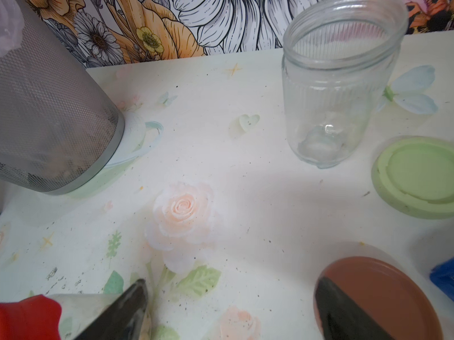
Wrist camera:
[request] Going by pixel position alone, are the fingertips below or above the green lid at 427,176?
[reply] below
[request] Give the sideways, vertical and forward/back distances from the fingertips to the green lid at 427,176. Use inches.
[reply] right: 7.8 inches, up: 0.1 inches, forward: 4.4 inches
